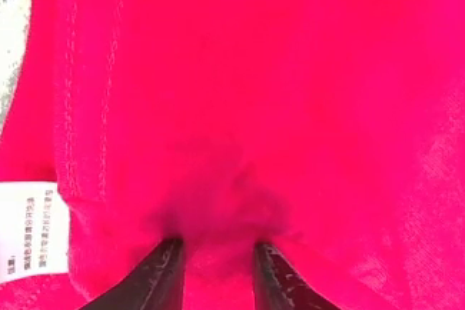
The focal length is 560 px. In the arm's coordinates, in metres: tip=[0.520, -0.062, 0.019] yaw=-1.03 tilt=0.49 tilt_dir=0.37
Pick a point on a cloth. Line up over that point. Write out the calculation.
Cloth: pixel (288, 49)
Where the gripper would land: (215, 255)
Error right in the picture: about 0.016 m
Error up in the picture: about 0.054 m
Picture right, in the arm's axes = (cos(yaw), sin(yaw)) = (cos(-1.03), sin(-1.03)) = (0.515, -0.857)
Picture up, in the arm's axes = (-sin(yaw), cos(yaw)) = (0.857, 0.515)
Move = error right * picture right + error up * picture up = 0.016 * (0.515, -0.857) + 0.054 * (0.857, 0.515) = (0.055, 0.014) m
Goal = tip + move = (0.520, -0.062) + (0.055, 0.014) = (0.575, -0.048) m
Length of the move = sqrt(0.055^2 + 0.014^2) = 0.057 m
Lined up before moving (within 0.02 m)? 0.057 >= 0.02, so no
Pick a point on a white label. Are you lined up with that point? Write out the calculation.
White label: pixel (9, 227)
Where the gripper would land: (215, 255)
Error right in the picture: about -0.052 m
Error up in the picture: about 0.011 m
Picture right, in the arm's axes = (cos(yaw), sin(yaw)) = (cos(-1.03), sin(-1.03)) = (0.515, -0.857)
Picture up, in the arm's axes = (-sin(yaw), cos(yaw)) = (0.857, 0.515)
Move = error right * picture right + error up * picture up = -0.052 * (0.515, -0.857) + 0.011 * (0.857, 0.515) = (-0.017, 0.050) m
Goal = tip + move = (0.520, -0.062) + (-0.017, 0.050) = (0.503, -0.012) m
Length of the move = sqrt((-0.017)^2 + 0.050^2) = 0.053 m
Lined up (within 0.02 m)? 0.053 >= 0.02, so no
